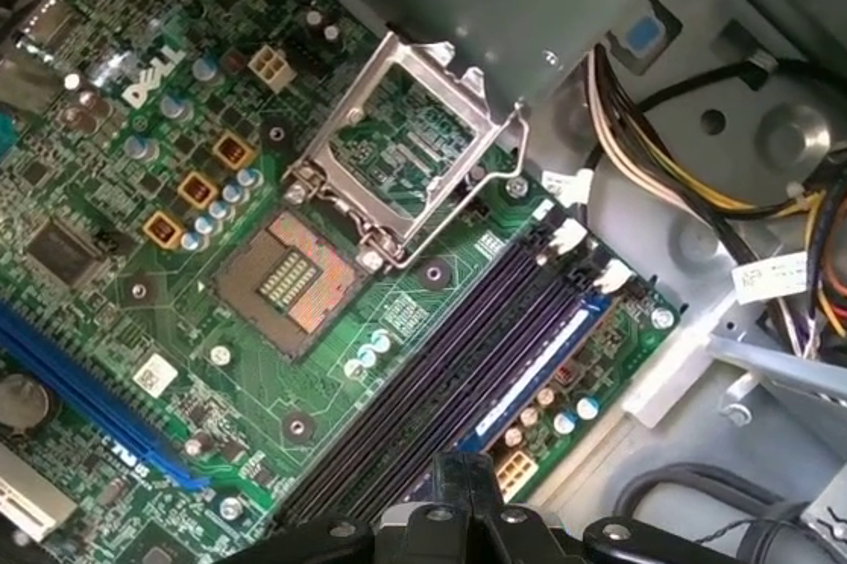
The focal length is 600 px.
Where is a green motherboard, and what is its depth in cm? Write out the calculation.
Position in the image: (108, 231)
Edges: (18, 143), (345, 426)
Size in pixels = √((345 − 18)² + (426 − 143)²) = 432 px
Physical size ≈ 15.5 cm
Depth = focal length × physical size / size in pixels = 600 × 15.5 / 432 = 21.5 cm
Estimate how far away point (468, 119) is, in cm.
19.3
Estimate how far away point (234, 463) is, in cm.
22.0
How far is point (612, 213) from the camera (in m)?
0.228
